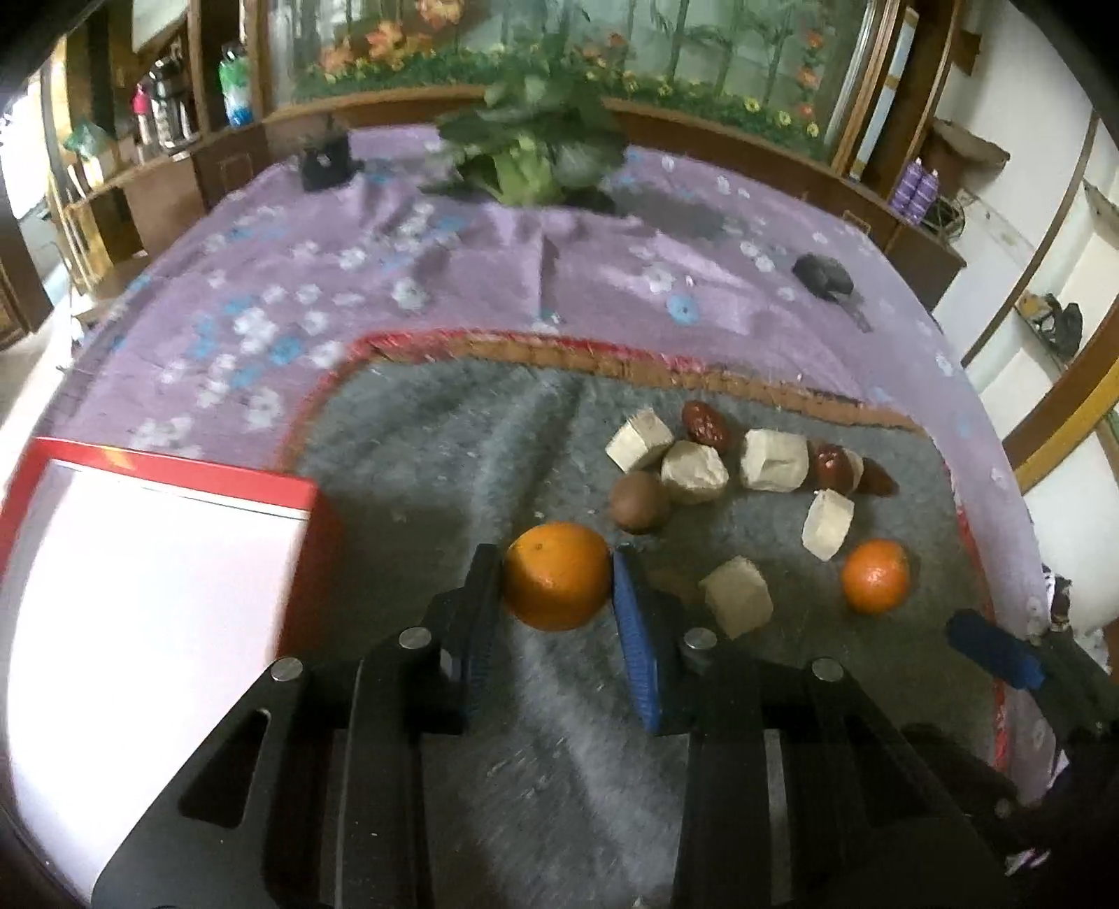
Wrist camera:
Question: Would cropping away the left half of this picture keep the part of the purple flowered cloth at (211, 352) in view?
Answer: No

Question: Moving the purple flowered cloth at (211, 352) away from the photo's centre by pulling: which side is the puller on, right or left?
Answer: Left

